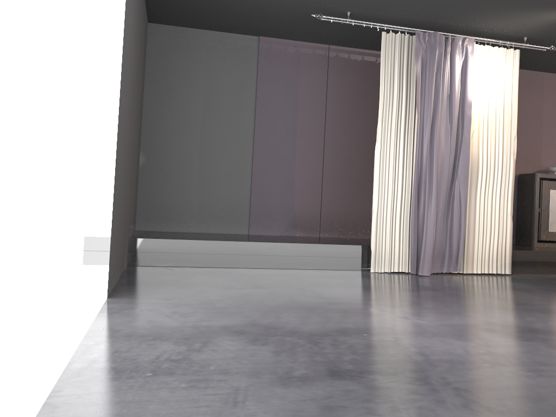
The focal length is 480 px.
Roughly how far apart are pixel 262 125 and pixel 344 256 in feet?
6.89

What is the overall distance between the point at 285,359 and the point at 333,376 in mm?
289

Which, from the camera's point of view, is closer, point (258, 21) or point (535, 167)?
point (258, 21)

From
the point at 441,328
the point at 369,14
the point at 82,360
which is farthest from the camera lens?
the point at 369,14

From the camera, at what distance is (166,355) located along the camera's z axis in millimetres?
2375

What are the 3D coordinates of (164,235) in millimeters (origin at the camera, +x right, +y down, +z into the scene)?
(-1331, 599, 5626)

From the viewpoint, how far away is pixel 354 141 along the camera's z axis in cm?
682

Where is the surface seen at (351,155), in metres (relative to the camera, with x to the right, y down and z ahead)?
(1.03, -0.41, 6.81)

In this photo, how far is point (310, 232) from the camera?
666cm

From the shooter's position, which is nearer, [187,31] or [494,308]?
[494,308]

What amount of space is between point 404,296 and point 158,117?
383 centimetres

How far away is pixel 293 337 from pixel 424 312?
1334 mm

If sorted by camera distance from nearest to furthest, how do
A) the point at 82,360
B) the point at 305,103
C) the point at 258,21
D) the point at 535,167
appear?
the point at 82,360
the point at 258,21
the point at 305,103
the point at 535,167

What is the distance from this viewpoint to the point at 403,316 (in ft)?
11.4

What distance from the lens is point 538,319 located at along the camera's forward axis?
3.61 meters

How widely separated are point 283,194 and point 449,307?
3.11 meters

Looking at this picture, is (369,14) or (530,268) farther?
(530,268)

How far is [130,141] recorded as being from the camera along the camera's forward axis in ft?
15.6

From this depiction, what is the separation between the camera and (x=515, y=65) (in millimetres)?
6090

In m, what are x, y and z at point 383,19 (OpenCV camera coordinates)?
(1.25, -1.97, 5.74)

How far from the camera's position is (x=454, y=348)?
2.76 meters

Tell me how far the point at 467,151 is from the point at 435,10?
1.67m

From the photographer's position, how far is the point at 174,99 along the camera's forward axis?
6311 mm
